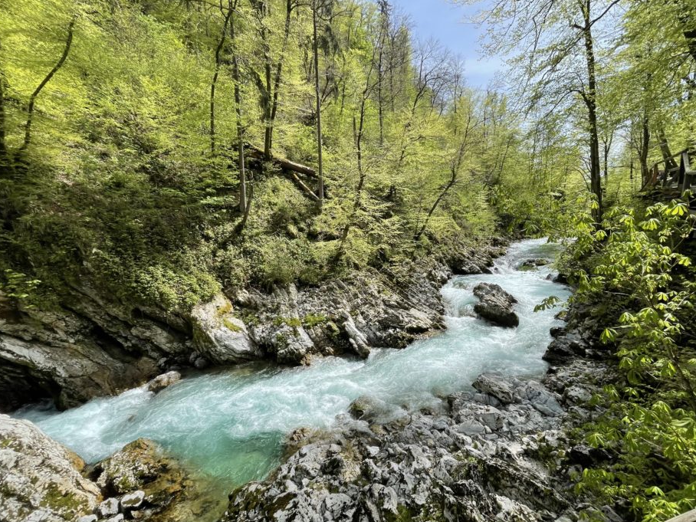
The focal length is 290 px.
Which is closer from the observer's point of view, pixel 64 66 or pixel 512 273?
pixel 64 66

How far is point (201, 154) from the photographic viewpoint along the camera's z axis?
11.8m

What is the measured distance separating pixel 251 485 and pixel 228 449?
1740 millimetres

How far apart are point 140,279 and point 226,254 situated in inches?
109

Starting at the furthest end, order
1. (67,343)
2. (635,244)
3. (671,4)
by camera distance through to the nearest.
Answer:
(67,343) → (671,4) → (635,244)

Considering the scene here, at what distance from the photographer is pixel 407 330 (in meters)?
10.5

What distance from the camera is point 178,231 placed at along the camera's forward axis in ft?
34.2

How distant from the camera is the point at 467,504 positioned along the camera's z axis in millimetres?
3421

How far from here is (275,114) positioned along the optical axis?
1433 cm

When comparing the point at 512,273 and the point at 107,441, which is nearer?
the point at 107,441

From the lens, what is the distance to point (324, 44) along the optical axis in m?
19.1

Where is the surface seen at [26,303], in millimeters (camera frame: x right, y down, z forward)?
(-7426, 1011, 7071)

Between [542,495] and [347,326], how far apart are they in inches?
273

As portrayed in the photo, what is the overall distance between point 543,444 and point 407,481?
2555mm

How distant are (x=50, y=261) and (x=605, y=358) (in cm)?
1413

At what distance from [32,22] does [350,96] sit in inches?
587

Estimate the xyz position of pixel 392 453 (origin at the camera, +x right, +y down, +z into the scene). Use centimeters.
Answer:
(75, 324, 481)

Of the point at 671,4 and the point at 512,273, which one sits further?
the point at 512,273

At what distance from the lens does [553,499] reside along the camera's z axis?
11.8 ft

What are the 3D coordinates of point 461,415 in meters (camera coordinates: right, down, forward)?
(2.40, 3.25, 6.00)

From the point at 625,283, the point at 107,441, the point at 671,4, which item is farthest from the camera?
the point at 107,441

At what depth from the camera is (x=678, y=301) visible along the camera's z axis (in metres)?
3.04

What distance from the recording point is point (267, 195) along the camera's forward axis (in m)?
13.5
